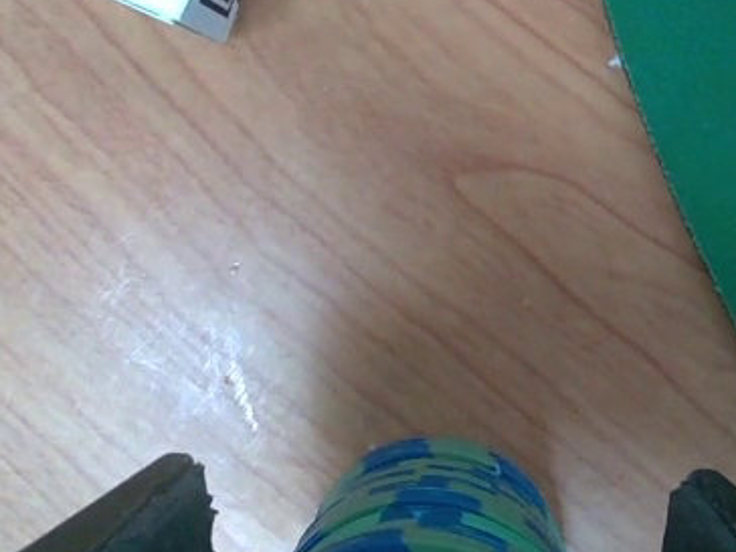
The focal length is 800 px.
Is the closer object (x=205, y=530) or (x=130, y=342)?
(x=205, y=530)

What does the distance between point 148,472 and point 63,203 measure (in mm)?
60

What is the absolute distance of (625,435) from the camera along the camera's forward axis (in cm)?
12.2

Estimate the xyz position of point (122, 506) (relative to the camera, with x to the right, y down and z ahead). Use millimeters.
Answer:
(-23, 22, 79)

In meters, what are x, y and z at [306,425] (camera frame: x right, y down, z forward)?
(-0.010, 0.024, 0.129)

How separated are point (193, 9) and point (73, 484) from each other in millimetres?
80

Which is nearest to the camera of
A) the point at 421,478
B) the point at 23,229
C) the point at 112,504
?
the point at 112,504

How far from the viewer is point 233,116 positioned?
0.124 meters

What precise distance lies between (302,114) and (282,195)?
0.013 metres

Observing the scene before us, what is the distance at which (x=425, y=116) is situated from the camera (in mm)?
120

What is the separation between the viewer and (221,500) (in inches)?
5.25

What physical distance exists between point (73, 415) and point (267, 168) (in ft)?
0.170

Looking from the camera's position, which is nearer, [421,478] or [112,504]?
[112,504]

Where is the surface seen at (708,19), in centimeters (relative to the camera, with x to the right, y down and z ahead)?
(5.0, -3.8, 11.0)

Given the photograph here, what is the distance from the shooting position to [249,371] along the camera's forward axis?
0.130 metres

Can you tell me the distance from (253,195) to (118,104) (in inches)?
1.02

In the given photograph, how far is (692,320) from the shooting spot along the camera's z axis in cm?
11.8

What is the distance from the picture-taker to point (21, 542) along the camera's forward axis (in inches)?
5.49

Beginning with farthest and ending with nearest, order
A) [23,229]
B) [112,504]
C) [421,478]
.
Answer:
[23,229]
[421,478]
[112,504]

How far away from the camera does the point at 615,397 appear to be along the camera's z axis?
0.122 m

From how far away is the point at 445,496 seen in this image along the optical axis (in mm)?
99

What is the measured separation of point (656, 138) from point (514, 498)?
0.056m

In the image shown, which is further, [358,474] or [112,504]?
[358,474]
